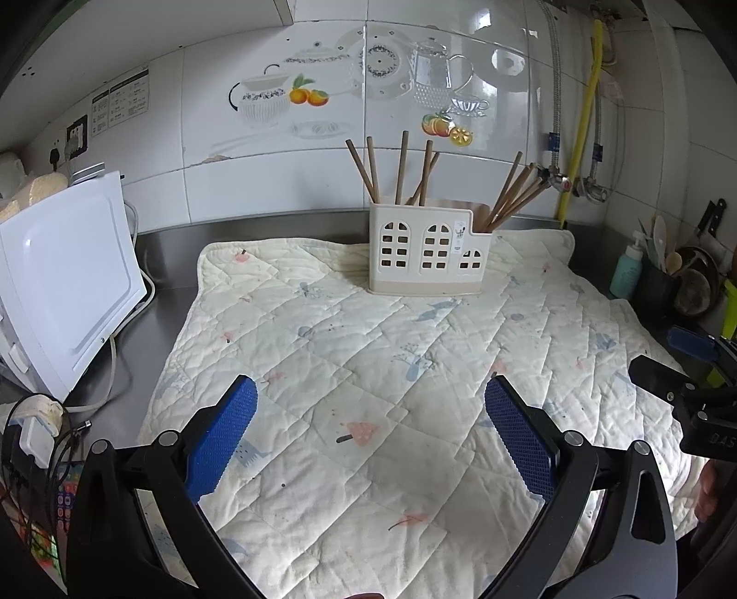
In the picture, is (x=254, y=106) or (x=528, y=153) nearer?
(x=254, y=106)

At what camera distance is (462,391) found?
0.274m

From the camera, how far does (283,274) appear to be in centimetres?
47.4

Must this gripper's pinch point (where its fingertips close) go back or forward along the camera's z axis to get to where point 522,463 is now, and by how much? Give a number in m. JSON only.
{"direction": "back", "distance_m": 0.058}

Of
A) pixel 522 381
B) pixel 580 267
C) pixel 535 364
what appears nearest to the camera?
pixel 522 381

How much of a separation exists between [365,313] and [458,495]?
0.892 feet

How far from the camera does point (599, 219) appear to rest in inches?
21.84

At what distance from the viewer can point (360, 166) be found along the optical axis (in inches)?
14.13

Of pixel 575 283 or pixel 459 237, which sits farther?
pixel 575 283

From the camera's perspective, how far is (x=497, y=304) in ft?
1.404

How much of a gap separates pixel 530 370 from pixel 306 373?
0.860ft

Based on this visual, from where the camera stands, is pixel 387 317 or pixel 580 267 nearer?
pixel 387 317

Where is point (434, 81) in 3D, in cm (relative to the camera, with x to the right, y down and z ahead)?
(11.0, -37.9, 38.2)

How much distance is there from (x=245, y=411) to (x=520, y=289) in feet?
1.633

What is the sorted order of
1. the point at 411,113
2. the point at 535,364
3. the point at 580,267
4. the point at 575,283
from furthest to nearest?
the point at 580,267 > the point at 575,283 > the point at 411,113 > the point at 535,364

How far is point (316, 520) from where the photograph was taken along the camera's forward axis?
0.518 feet

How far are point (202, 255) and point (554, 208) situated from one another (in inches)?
29.19

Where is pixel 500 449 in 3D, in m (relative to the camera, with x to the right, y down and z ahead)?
(0.115, 0.136, 0.209)

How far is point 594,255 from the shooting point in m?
0.584

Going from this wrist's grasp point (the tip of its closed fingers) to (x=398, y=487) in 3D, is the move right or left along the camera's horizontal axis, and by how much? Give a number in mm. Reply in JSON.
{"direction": "right", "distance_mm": 21}

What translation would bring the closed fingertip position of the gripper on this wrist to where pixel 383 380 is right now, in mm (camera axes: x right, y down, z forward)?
(13, 51, 158)

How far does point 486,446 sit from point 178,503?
244mm

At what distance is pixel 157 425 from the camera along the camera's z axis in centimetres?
20.6

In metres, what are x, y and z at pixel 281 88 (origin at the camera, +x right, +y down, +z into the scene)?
(-0.149, -0.346, 0.358)

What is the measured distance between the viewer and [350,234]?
48.5 cm

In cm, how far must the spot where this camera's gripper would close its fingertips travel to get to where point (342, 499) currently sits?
12.9

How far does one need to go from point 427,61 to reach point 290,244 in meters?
0.412
